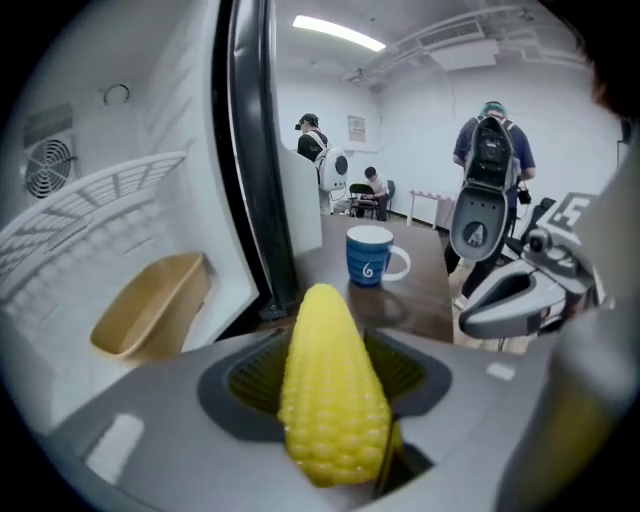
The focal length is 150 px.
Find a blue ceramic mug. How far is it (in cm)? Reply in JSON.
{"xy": [372, 257], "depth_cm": 21.6}
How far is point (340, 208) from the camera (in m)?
3.294
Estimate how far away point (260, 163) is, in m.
0.115
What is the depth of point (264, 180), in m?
0.124
